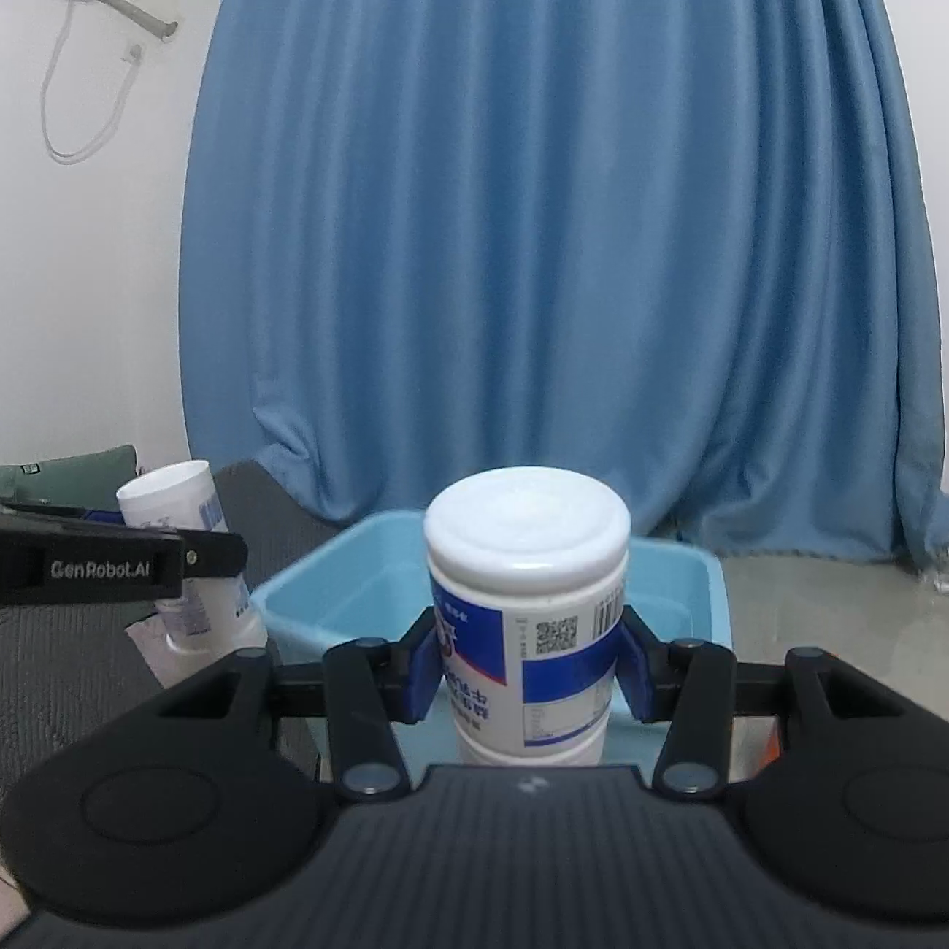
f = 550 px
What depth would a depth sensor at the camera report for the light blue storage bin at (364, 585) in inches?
18.6 inches
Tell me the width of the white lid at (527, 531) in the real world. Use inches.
1.6 inches
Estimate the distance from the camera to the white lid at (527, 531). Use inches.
4.1 inches
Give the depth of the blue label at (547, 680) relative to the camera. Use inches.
4.2 inches
